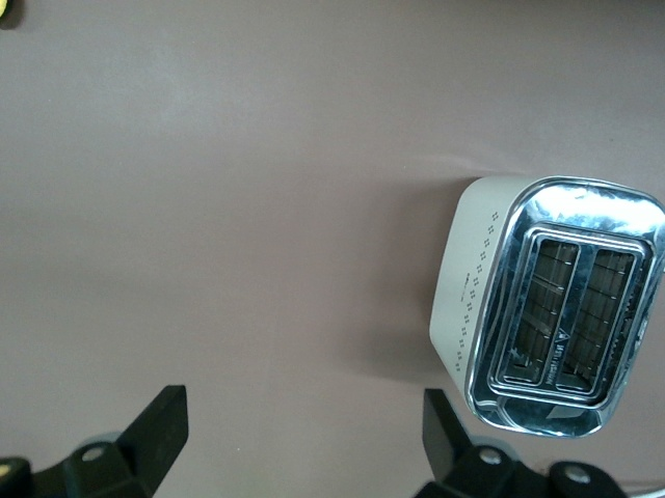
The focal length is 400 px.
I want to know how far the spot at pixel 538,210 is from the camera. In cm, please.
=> About 34.8 cm from the camera.
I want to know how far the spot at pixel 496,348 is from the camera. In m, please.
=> 0.374 m from the camera.
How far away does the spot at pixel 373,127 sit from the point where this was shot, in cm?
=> Close to 50.5 cm.
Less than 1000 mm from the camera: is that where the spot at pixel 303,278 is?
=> Yes.
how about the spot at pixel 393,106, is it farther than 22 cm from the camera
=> Yes.
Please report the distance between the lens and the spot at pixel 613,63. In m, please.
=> 0.493 m or so.
